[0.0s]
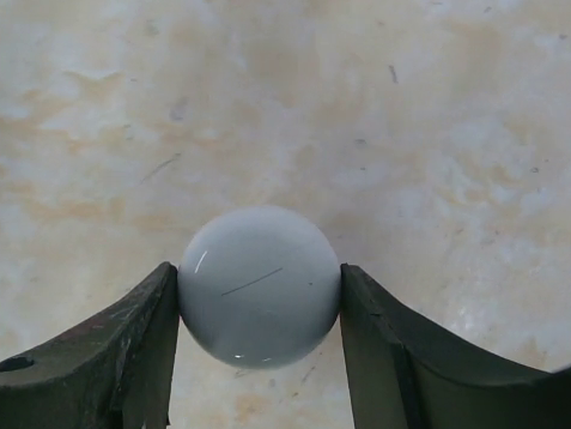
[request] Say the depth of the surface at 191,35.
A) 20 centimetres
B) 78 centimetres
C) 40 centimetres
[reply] A) 20 centimetres
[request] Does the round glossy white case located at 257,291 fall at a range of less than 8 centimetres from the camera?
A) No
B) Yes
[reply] A) No
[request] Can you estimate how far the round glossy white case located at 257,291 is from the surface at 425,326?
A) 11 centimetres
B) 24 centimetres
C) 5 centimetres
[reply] C) 5 centimetres
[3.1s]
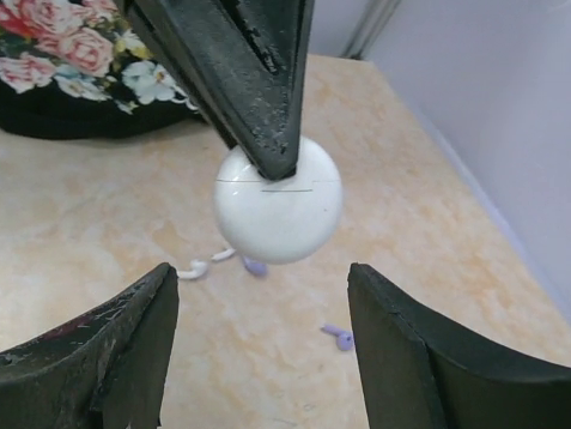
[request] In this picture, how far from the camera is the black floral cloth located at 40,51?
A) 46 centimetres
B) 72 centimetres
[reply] A) 46 centimetres
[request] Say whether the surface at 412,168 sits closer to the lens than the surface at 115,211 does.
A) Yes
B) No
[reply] B) No
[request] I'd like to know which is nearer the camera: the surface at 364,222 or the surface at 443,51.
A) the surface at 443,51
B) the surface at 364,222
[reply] B) the surface at 364,222
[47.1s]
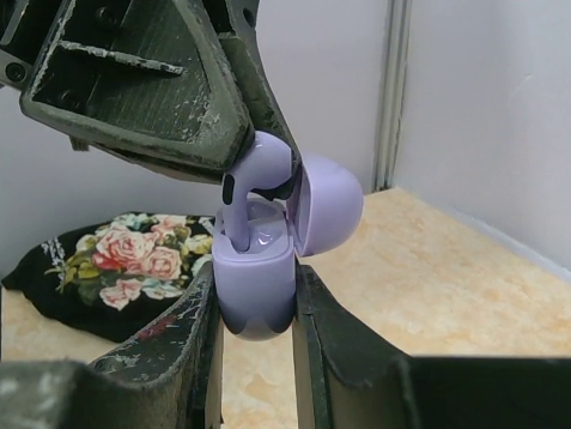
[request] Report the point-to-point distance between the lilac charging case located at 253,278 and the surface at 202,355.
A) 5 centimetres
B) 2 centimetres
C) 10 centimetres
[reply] B) 2 centimetres
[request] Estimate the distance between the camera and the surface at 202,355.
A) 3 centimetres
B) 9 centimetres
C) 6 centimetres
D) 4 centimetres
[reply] B) 9 centimetres
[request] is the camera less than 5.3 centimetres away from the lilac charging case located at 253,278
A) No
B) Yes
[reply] A) No
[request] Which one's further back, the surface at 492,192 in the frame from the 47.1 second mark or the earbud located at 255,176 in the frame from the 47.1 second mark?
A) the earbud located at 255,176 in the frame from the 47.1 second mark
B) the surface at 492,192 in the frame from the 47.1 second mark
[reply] B) the surface at 492,192 in the frame from the 47.1 second mark
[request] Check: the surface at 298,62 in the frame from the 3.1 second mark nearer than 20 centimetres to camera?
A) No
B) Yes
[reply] B) Yes
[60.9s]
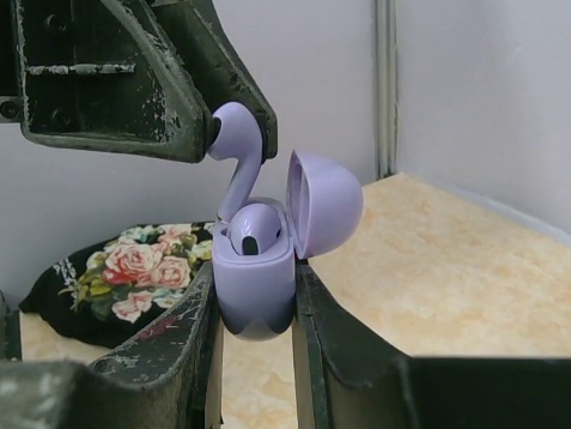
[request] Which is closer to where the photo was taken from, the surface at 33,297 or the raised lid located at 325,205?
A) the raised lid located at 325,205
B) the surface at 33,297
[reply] A) the raised lid located at 325,205
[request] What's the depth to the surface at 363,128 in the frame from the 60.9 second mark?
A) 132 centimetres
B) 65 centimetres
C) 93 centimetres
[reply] C) 93 centimetres
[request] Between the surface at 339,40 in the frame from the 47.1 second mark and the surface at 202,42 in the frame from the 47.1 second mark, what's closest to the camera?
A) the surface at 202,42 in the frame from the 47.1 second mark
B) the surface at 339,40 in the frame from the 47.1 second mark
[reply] A) the surface at 202,42 in the frame from the 47.1 second mark
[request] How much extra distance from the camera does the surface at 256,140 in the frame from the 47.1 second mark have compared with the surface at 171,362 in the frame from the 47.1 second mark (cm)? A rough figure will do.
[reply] 4 centimetres
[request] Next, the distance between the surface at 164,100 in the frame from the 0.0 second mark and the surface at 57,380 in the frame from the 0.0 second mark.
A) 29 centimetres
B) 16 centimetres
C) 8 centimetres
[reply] B) 16 centimetres
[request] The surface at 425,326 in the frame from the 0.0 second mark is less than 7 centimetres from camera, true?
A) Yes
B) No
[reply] B) No
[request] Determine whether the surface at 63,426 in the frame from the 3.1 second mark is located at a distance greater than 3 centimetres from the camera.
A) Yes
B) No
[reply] A) Yes
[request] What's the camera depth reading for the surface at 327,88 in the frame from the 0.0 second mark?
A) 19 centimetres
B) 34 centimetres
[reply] A) 19 centimetres
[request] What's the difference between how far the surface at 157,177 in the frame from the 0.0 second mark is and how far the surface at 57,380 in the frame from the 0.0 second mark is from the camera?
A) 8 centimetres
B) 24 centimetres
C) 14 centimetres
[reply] C) 14 centimetres
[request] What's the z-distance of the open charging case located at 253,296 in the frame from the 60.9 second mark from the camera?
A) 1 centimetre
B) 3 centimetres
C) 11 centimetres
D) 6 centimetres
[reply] C) 11 centimetres
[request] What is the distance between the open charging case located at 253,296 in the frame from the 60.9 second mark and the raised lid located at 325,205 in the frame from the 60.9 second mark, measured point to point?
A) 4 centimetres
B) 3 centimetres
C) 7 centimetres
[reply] B) 3 centimetres
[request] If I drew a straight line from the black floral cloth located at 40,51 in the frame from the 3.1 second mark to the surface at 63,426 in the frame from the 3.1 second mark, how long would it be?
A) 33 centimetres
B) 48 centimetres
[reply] B) 48 centimetres
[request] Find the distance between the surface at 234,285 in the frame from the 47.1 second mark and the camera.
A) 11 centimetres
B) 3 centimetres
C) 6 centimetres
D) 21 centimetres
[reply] A) 11 centimetres
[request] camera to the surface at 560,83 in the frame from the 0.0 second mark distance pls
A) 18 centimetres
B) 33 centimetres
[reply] A) 18 centimetres
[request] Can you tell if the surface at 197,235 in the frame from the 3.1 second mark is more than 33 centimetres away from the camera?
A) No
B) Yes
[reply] B) Yes
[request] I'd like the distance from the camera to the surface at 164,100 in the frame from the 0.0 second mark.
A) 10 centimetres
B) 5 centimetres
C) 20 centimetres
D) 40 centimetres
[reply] C) 20 centimetres
